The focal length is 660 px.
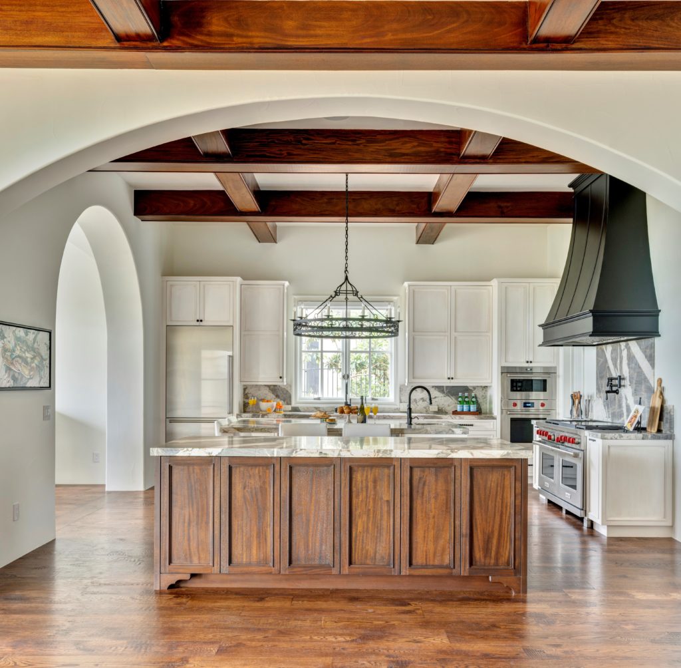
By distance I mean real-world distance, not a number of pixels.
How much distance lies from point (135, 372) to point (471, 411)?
3.85 metres

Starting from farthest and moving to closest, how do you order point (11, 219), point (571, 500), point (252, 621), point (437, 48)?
point (571, 500)
point (11, 219)
point (252, 621)
point (437, 48)

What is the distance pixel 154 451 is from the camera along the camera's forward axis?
3.85m

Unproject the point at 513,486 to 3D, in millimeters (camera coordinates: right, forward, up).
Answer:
(1000, 3828, -877)

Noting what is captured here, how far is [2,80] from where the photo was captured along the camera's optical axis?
122 inches

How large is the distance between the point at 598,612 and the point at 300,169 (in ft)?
11.2

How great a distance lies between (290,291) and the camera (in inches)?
323

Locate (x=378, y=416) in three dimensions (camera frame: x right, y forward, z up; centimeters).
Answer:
(41, 718, -89)

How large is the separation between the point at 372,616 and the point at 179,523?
1.23m

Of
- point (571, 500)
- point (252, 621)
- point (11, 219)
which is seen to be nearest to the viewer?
point (252, 621)

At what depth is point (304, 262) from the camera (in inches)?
324

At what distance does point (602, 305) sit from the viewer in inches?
209

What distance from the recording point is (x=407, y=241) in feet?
27.0

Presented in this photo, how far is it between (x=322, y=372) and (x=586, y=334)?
363 centimetres

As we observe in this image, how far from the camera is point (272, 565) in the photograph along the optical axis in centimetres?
385

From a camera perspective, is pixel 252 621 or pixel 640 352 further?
pixel 640 352

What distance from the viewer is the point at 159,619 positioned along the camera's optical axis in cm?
344

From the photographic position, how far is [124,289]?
689 centimetres

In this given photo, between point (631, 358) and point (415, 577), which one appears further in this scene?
point (631, 358)

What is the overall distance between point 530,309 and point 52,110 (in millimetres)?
5871

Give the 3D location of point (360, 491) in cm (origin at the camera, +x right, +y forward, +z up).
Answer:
(12, 387, -92)

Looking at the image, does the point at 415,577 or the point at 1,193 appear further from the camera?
the point at 415,577

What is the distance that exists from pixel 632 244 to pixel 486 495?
2.86 m
